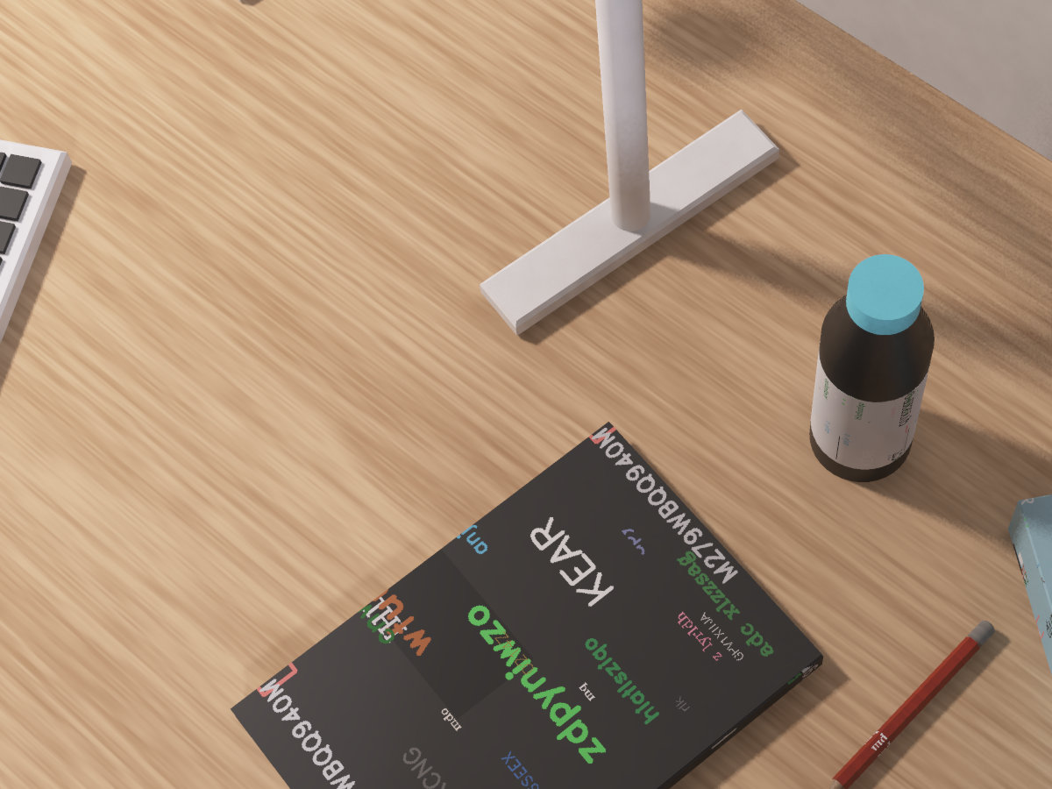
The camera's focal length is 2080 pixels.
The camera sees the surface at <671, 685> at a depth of 90.4 cm.
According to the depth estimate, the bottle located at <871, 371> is 85.5 cm from the camera.
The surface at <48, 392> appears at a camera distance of 100.2 cm.
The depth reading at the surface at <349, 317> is 100.8 cm.
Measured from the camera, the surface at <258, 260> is 102.5 cm away.
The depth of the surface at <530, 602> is 92.5 cm.
